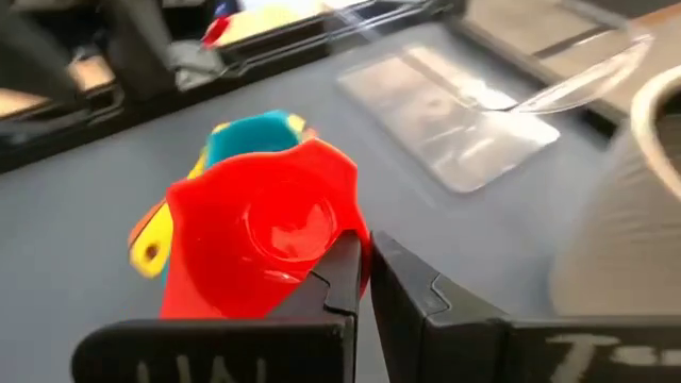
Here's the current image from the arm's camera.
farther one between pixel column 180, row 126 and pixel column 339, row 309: pixel column 180, row 126
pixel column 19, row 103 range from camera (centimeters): 36.4
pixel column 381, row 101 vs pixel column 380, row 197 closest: pixel column 380, row 197
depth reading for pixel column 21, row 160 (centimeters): 33.2
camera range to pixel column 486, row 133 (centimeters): 32.9
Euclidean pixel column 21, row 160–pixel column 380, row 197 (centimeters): 34.7
